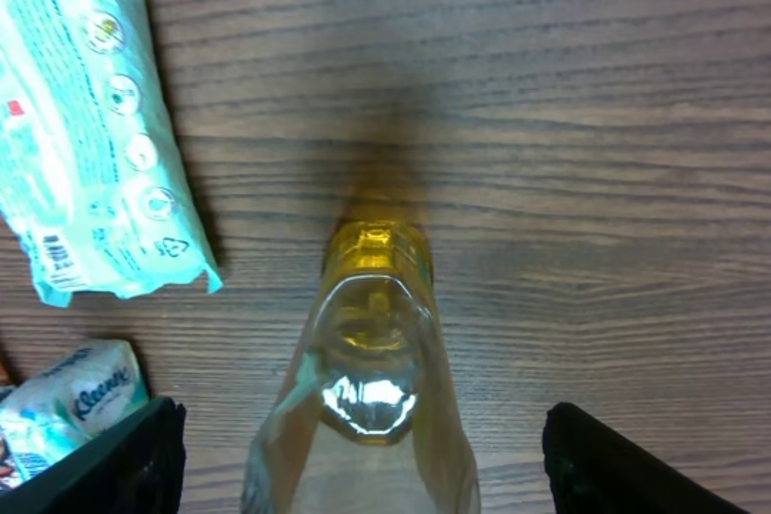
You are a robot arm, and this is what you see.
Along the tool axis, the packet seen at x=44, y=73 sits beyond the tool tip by four inches.
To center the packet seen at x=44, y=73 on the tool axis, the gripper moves four inches left and two inches up.
